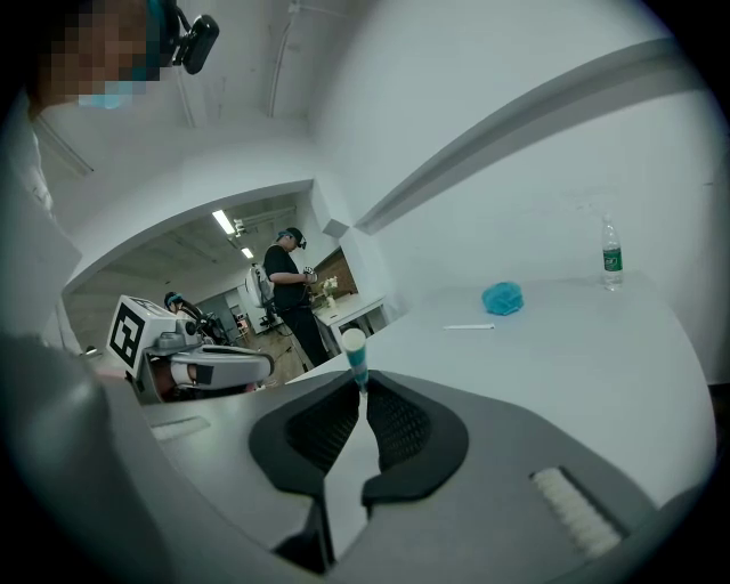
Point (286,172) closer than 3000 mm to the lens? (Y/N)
Y
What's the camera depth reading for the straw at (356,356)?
70 mm
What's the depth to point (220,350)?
171 mm
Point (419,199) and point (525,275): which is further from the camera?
Point (419,199)
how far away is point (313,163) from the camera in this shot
1583 mm
